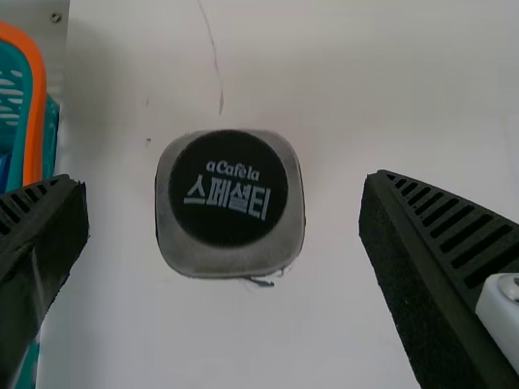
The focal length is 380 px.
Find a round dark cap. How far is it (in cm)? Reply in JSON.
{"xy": [228, 185], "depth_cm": 12.0}
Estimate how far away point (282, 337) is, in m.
0.266
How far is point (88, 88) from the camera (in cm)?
29.9
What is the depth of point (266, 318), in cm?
26.8
